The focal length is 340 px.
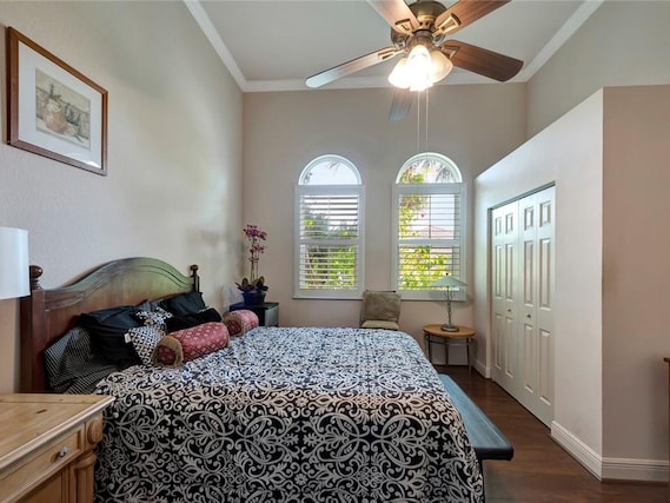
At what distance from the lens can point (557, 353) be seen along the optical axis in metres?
2.66

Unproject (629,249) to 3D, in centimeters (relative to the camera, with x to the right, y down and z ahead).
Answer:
(182, -1, 217)

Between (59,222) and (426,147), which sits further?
(426,147)

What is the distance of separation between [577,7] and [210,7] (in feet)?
11.0

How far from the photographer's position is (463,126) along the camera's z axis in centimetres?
434

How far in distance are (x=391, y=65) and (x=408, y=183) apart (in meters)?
1.39

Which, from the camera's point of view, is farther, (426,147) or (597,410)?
(426,147)

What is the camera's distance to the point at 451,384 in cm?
244

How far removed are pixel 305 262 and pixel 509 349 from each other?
251 cm

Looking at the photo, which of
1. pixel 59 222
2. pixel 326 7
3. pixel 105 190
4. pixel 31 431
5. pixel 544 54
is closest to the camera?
pixel 31 431

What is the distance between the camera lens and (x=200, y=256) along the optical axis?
3.33 m

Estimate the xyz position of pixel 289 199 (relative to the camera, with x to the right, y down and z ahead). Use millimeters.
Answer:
(-608, -680, 4495)

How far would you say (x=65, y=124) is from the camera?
1.78 metres

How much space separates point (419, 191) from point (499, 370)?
2255 mm

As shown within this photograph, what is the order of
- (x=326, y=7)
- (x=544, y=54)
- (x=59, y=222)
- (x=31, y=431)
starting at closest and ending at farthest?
(x=31, y=431) → (x=59, y=222) → (x=326, y=7) → (x=544, y=54)

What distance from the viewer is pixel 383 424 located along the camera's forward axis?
4.92 ft

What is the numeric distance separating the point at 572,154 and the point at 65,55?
3.22m

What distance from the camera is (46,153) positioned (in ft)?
5.43

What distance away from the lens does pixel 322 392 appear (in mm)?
1599

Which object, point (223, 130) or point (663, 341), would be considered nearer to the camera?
point (663, 341)

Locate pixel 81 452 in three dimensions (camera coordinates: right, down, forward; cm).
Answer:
(-96, 76, 127)

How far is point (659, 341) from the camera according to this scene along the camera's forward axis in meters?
2.15

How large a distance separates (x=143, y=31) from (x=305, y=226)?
2.61 meters
